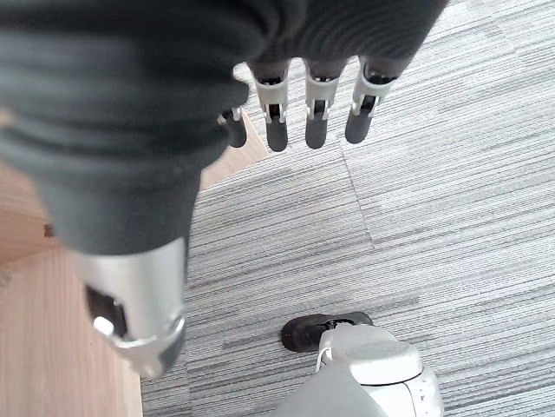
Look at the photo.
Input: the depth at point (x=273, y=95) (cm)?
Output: 14.8
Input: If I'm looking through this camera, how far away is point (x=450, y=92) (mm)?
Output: 587
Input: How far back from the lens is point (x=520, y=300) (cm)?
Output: 48.9
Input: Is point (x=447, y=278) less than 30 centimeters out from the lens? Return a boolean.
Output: false
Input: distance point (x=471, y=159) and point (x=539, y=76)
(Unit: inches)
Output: 9.3
